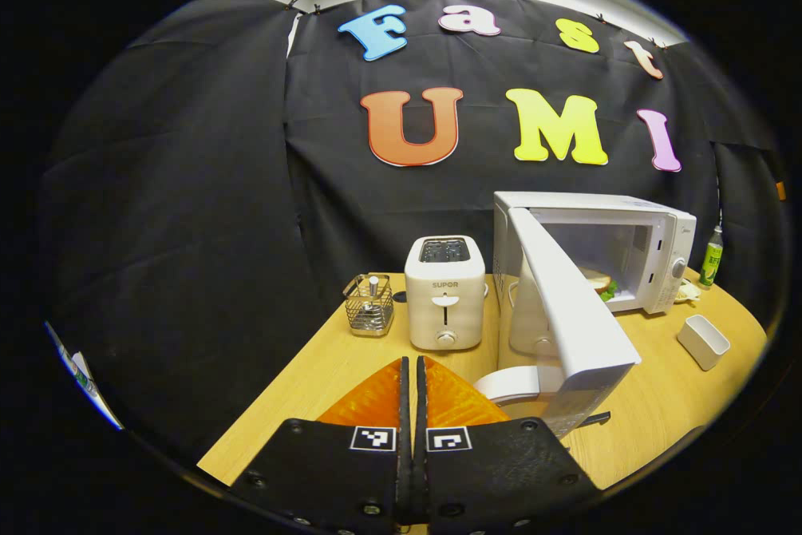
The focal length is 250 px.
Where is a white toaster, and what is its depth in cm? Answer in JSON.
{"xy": [444, 268], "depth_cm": 37.3}
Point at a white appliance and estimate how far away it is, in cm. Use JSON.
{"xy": [547, 246], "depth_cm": 20.0}
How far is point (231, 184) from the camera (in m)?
0.525
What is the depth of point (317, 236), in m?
0.793
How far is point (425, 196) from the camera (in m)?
0.760
